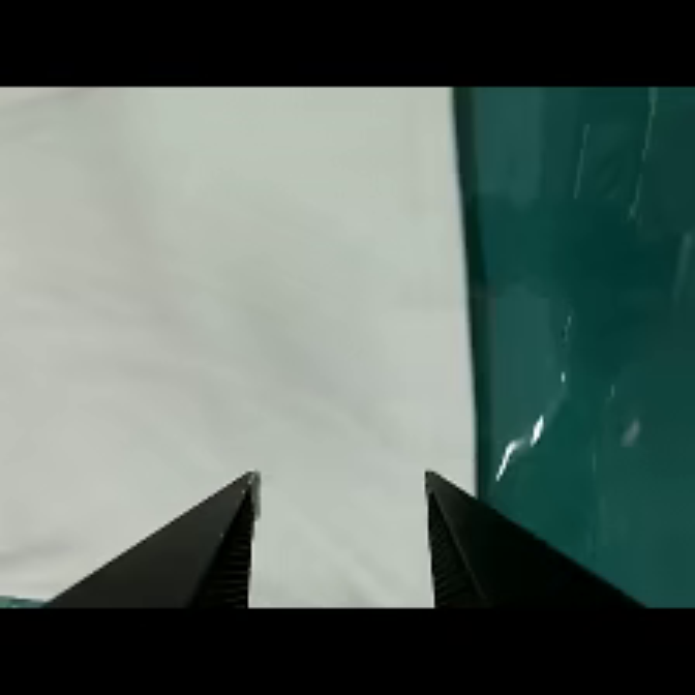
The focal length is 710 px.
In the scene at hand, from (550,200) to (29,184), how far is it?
19.7 cm

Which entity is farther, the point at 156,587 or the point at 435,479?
the point at 435,479

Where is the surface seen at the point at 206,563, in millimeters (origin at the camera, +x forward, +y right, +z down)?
(121, -16, 30)

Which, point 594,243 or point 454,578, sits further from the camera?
point 594,243

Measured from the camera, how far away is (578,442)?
251 mm

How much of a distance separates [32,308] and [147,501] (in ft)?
0.33

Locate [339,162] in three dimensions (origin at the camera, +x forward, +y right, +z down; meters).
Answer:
(0.243, 0.013, -0.076)

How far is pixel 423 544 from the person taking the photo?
28.9cm

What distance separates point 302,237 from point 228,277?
0.113ft

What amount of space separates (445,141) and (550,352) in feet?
0.26

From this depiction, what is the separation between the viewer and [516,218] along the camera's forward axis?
9.05 inches

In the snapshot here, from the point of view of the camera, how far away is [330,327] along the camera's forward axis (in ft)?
0.87

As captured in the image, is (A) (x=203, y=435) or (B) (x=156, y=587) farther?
(A) (x=203, y=435)

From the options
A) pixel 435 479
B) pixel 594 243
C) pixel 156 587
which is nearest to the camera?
pixel 156 587

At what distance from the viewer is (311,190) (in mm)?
249

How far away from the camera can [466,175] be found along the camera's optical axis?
23.1cm

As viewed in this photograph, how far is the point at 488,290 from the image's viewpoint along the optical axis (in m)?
0.24

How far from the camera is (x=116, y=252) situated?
0.28 meters

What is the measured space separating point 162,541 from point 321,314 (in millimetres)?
153

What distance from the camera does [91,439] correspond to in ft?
1.06

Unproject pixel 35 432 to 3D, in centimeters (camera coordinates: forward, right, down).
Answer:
(33.2, -12.4, 2.2)

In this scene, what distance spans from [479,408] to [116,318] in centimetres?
15.0

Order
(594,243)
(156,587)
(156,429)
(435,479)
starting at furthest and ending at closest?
(156,429) → (594,243) → (435,479) → (156,587)
